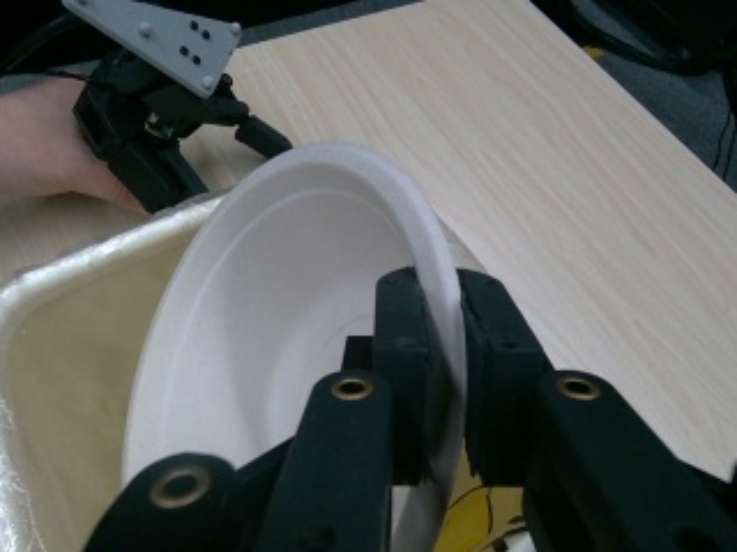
Input: Please report the distance between the lens and the spot at pixel (54, 412). In inches, please.
Output: 7.5
Input: Depth check: which is nearer the camera, the spot at pixel (602, 86) or the white bowl at (284, 311)?
Output: white bowl at (284, 311)
Input: Estimate depth: the spot at pixel (563, 139). In inches, please.
Output: 16.6
